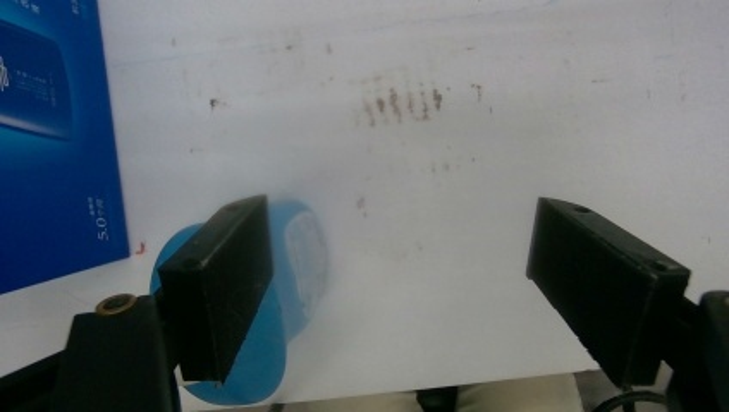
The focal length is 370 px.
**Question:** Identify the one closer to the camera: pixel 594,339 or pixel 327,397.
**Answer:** pixel 594,339

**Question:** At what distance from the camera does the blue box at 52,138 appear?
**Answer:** 24.2cm

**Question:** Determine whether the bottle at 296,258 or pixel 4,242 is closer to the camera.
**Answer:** pixel 4,242

